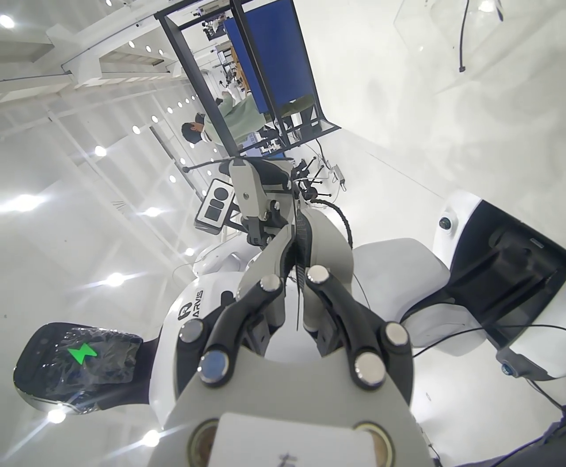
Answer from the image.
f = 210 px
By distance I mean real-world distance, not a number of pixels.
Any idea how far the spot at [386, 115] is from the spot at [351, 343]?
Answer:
I get 39.4 centimeters.
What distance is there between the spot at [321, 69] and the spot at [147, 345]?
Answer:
That's roughly 77.1 centimeters.
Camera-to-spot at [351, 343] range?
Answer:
Maybe 6.5 centimeters.
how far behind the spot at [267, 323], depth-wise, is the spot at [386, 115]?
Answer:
27.4 centimeters.
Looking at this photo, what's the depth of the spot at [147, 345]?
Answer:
43.4 centimeters.
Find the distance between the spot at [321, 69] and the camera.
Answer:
Somewhere near 52.8 centimeters.
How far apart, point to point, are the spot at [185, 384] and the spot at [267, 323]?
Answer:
About 3.5 centimeters.
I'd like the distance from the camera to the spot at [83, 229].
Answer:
I'd say 277.0 centimeters.
